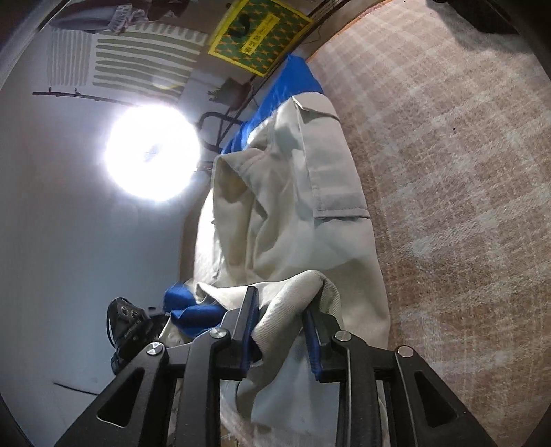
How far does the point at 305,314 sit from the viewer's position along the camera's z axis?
9.5cm

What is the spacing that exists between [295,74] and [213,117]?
1.003 metres

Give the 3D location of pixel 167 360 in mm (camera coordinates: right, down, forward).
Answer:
(-40, 45, 61)

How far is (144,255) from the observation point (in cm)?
228.1

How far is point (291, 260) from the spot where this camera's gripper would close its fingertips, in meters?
0.043

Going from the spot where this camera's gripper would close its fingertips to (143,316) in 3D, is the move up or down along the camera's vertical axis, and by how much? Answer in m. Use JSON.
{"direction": "down", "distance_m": 0.072}

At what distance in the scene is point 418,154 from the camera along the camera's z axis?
0.117 m

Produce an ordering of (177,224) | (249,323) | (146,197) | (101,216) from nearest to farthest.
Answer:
(249,323) → (146,197) → (101,216) → (177,224)

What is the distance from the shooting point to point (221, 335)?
76mm

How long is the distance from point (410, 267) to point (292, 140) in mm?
152

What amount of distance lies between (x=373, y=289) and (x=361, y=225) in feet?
0.147

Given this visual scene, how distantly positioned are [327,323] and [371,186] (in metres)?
0.112

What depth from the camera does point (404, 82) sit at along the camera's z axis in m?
0.123

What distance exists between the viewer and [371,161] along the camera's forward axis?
0.151 m

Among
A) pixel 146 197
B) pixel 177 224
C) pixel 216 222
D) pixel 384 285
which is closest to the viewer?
pixel 384 285

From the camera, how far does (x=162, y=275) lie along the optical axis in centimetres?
238.1

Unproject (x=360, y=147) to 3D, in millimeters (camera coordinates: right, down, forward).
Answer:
(73, -80, 162)

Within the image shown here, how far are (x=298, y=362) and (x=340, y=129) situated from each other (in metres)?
0.196

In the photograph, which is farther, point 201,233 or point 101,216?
point 101,216

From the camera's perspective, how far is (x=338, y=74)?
0.202m

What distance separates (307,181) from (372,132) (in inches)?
2.93

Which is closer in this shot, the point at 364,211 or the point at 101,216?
the point at 364,211

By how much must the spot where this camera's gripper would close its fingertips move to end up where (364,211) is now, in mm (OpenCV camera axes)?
(61, -55, 11)

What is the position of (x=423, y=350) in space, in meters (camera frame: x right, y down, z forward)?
(0.087, 0.067, 0.091)

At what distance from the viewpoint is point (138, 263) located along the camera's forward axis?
2.195 metres

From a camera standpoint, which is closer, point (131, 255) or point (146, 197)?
point (146, 197)

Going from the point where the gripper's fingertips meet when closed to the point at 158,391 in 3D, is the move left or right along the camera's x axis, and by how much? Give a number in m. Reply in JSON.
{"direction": "left", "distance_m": 0.039}
